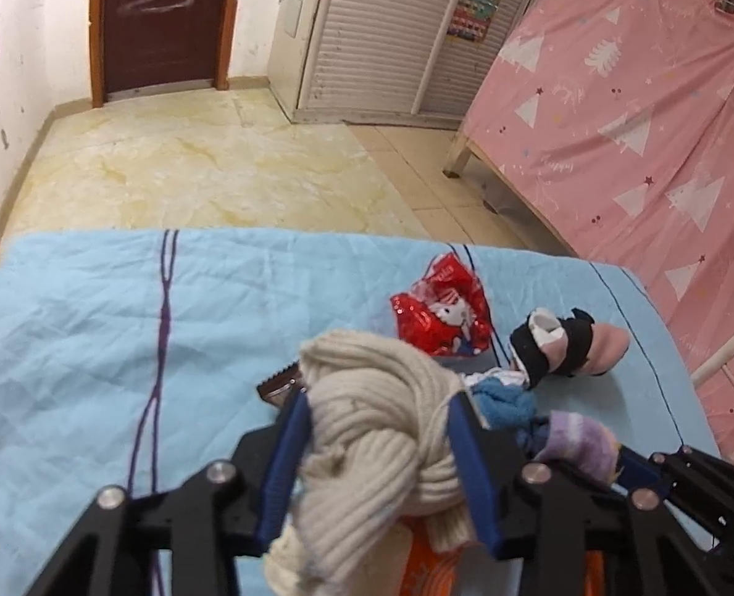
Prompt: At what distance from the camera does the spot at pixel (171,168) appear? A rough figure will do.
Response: 1.5 metres

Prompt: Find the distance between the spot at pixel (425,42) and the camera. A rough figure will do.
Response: 1.8 metres

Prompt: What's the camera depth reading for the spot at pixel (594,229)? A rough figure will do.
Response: 1.3 metres

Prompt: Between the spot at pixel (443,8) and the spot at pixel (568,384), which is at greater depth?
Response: the spot at pixel (443,8)

